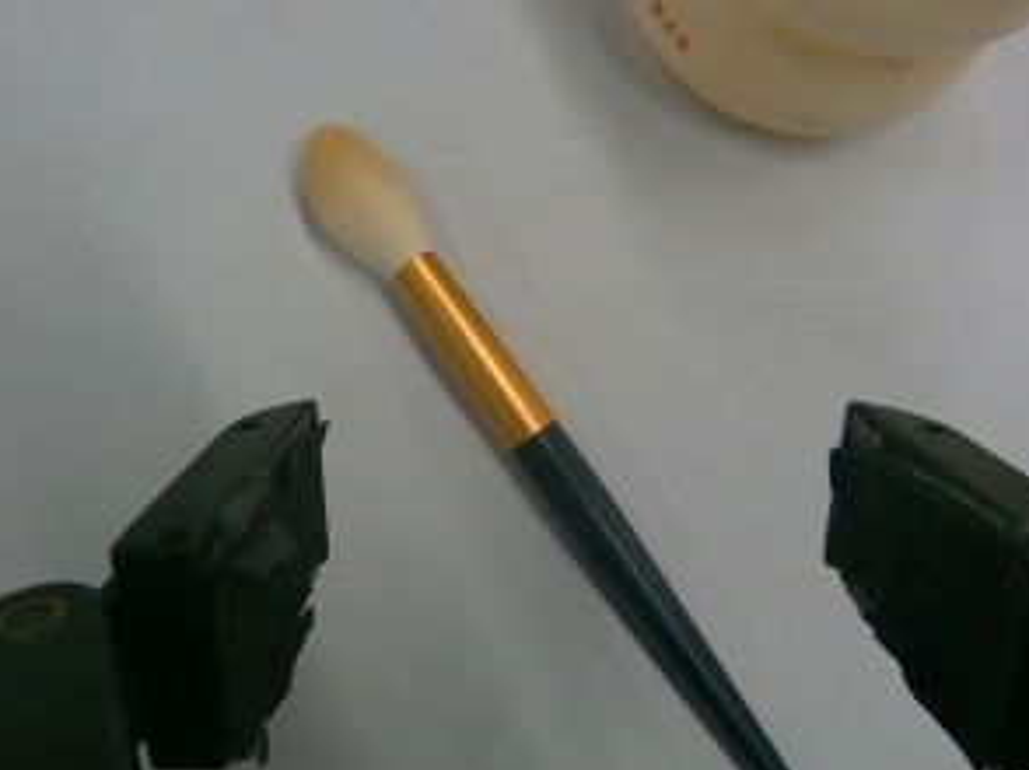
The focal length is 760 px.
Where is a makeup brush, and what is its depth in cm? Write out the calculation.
Location: (355, 187)
Endpoints: (312, 138), (738, 690)
Size in the image = √((738 − 312)² + (690 − 138)²) = 697 px
Actual size ≈ 15.3 cm
Depth = focal length × actual size / size in the image = 760 × 15.3 / 697 = 16.7 cm
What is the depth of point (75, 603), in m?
0.067
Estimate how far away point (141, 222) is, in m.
0.168
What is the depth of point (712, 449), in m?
0.183
